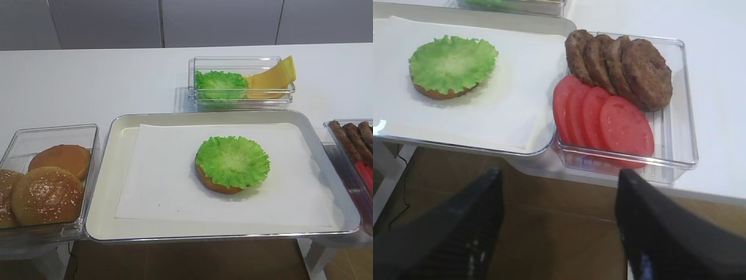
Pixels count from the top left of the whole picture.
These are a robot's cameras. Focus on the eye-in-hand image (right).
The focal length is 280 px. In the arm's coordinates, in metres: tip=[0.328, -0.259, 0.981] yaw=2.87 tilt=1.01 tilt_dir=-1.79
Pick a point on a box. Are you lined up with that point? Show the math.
Box: at (684, 104)
Going straight down, the gripper lands at: (573, 267)
Error right in the picture ~ 0.128 m
Error up in the picture ~ 0.156 m
Picture right, in the arm's axes = (cos(yaw), sin(yaw)) = (cos(2.87), sin(2.87)) = (-0.963, 0.268)
Picture up, in the arm's axes = (-sin(yaw), cos(yaw)) = (-0.268, -0.963)
Move = error right * picture right + error up * picture up = 0.128 * (-0.963, 0.268) + 0.156 * (-0.268, -0.963) = (-0.165, -0.116) m
Target = tip + move = (0.328, -0.259) + (-0.165, -0.116) = (0.163, -0.375) m
Length of the move = sqrt((-0.165)**2 + (-0.116)**2) = 0.202 m
Lined up (within 0.02 m)? 0.202 >= 0.02, so no
